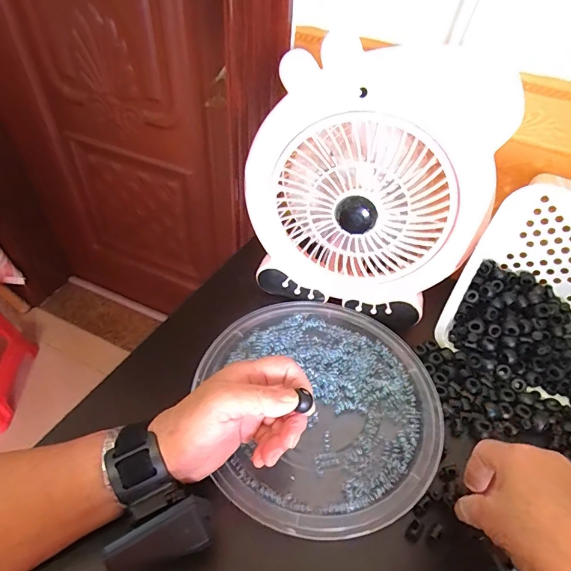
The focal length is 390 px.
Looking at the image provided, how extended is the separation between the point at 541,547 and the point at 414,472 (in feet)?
0.397

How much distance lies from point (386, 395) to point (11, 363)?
51.45 inches

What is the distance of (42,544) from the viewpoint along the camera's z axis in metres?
0.266

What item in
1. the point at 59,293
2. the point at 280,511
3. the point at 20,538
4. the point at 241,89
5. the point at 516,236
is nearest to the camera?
the point at 20,538

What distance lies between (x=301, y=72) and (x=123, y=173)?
821mm

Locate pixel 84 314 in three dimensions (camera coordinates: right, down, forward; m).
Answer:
(-0.722, 0.102, 1.410)

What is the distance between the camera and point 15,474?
0.880 feet

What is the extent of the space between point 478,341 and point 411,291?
0.298 ft

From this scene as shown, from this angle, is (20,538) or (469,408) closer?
(20,538)

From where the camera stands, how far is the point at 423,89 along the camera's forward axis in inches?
13.04

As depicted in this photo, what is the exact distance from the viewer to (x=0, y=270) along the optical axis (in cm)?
126.7

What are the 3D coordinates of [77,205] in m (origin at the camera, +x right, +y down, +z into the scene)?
(-0.677, -0.262, 1.282)

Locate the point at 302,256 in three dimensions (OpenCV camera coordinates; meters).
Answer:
(0.020, -0.034, 0.456)

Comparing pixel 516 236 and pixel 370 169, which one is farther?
pixel 516 236

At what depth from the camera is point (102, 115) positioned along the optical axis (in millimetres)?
927

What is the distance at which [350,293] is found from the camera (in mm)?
467

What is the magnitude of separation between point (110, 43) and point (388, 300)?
702 millimetres

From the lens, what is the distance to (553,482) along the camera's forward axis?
0.251 metres

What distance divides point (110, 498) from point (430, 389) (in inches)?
11.97

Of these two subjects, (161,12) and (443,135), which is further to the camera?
(161,12)

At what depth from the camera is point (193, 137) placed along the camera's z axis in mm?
860

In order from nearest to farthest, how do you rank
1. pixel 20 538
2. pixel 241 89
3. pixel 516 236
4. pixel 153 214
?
1. pixel 20 538
2. pixel 516 236
3. pixel 241 89
4. pixel 153 214

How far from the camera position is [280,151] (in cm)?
38.8
